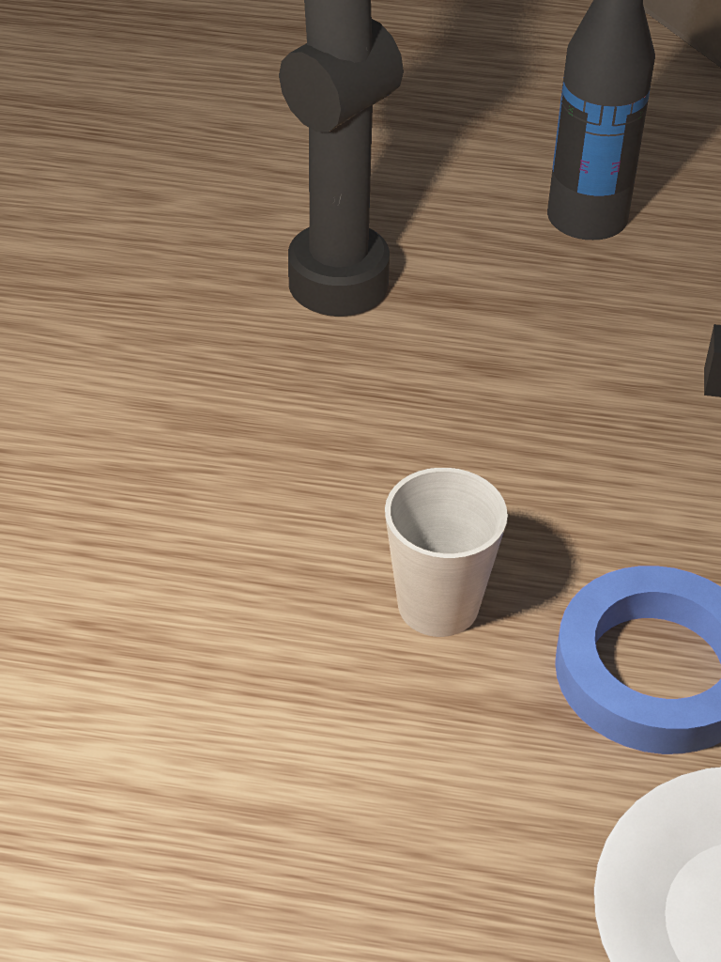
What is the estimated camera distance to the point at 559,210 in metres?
1.252

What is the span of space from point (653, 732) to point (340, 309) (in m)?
0.394

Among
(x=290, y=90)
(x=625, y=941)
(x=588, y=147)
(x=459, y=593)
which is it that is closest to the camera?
(x=625, y=941)

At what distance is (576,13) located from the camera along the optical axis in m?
1.466

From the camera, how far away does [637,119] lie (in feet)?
3.906

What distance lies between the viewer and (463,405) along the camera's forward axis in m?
1.134

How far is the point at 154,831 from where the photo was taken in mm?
908

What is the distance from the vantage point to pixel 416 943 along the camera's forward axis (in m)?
0.867

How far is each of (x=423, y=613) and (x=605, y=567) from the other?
127 mm

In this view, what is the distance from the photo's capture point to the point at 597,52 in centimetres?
115.1

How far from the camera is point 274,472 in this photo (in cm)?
108.9

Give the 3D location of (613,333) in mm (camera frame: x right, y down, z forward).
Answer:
(174, -101, 1186)

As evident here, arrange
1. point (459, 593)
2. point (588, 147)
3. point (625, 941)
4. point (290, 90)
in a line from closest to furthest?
point (625, 941) → point (459, 593) → point (290, 90) → point (588, 147)

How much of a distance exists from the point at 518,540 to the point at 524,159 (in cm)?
39.1

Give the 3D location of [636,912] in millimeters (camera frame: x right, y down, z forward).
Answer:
(139, 217, 868)

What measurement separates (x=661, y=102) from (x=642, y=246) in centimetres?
18.5

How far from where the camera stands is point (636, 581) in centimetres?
100.1

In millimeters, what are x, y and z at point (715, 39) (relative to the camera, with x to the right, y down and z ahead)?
(285, -354, 1386)

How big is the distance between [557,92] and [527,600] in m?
0.531

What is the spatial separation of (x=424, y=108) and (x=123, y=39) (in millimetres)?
263

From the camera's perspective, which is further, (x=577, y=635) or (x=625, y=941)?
(x=577, y=635)

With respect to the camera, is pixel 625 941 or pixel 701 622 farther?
pixel 701 622

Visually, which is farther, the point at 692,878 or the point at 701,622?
the point at 701,622
